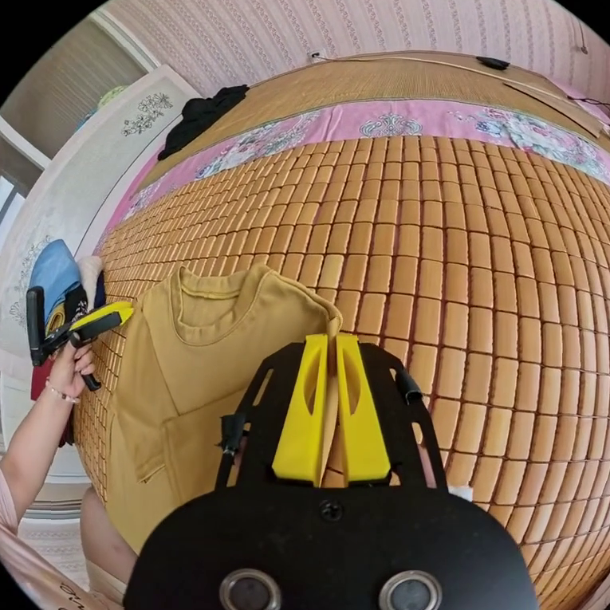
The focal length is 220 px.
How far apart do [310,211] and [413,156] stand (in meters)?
0.172

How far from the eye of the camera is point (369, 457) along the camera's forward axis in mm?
54

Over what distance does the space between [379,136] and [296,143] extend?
6.67 inches

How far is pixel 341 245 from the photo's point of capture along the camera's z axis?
0.243m

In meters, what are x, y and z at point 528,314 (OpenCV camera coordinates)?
(0.197, 0.001, 0.137)

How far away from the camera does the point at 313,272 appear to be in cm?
24.3

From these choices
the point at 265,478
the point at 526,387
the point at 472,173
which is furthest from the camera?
the point at 472,173

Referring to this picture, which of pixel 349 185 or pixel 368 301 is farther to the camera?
pixel 349 185

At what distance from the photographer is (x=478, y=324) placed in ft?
0.510

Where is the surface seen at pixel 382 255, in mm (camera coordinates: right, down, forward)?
(78, -52, 219)

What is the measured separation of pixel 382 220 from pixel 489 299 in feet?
0.461

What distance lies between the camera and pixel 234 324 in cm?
25.9

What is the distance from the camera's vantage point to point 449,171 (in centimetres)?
23.1

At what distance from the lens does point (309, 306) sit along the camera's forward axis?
0.227m

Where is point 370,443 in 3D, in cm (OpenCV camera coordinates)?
(1.9, 4.2, 5.8)

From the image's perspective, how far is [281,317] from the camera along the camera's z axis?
0.781ft

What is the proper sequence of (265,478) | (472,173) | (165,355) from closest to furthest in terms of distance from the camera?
(265,478) < (472,173) < (165,355)

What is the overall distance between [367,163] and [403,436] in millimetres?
346

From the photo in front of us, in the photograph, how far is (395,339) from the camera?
7.17 inches

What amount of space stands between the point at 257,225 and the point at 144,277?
0.305m

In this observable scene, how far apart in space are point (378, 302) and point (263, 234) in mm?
185

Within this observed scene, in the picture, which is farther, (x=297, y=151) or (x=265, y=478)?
(x=297, y=151)

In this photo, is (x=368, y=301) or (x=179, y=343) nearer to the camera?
(x=368, y=301)
